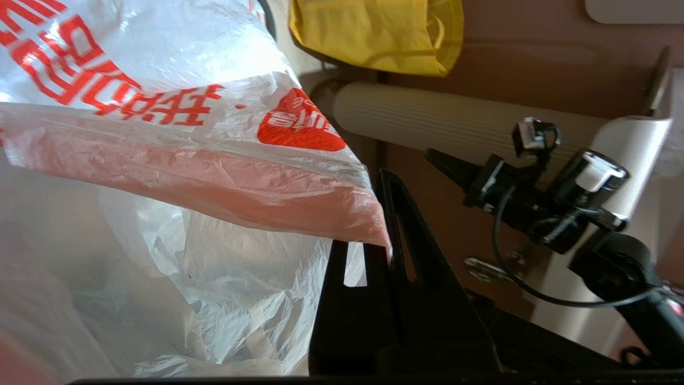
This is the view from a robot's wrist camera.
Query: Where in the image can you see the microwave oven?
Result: not found
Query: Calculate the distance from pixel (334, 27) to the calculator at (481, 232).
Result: not found
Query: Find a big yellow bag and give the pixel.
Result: (374, 32)
